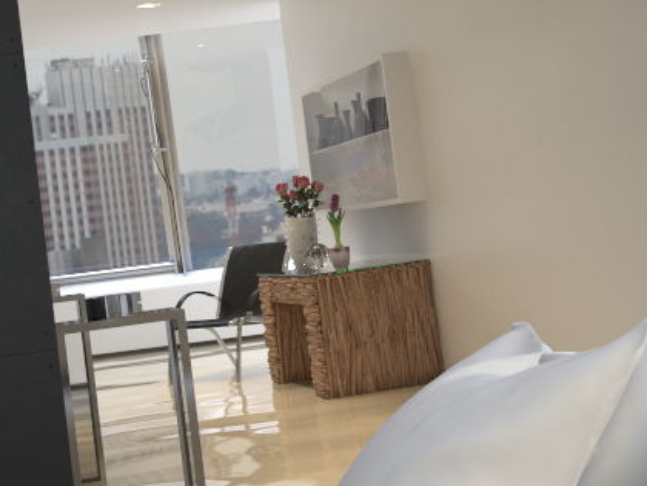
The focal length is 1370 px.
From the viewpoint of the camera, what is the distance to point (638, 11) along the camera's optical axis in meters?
5.75

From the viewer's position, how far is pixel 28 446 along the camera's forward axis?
11.5 ft

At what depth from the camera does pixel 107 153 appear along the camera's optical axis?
13441 millimetres

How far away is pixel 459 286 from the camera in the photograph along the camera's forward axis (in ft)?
26.5

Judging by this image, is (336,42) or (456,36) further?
(336,42)

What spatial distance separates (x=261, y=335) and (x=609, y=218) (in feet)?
26.2

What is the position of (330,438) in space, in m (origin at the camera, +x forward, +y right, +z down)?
(6.77, 0.03, 0.96)

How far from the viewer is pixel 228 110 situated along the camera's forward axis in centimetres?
1342

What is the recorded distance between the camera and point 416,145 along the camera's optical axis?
8.40 metres

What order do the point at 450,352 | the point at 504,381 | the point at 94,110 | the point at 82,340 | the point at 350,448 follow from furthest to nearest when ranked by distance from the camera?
the point at 94,110 > the point at 450,352 > the point at 350,448 > the point at 82,340 > the point at 504,381

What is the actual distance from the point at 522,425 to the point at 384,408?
668cm

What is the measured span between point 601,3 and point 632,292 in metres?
1.28

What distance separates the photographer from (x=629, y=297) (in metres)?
6.15

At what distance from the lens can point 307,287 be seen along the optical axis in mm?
8370

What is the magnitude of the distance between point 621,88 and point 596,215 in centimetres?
66

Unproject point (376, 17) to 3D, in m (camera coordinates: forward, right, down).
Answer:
(8.86, 0.34, -1.46)

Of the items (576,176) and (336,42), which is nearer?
(576,176)

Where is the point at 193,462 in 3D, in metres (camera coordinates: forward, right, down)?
(3.67, -0.35, 0.58)

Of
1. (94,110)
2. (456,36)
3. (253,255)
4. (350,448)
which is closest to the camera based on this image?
(350,448)

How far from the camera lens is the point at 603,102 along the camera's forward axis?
6.15 meters

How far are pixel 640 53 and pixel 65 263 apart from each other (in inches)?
351

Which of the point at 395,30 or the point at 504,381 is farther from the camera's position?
the point at 395,30

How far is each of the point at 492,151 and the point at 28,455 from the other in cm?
434
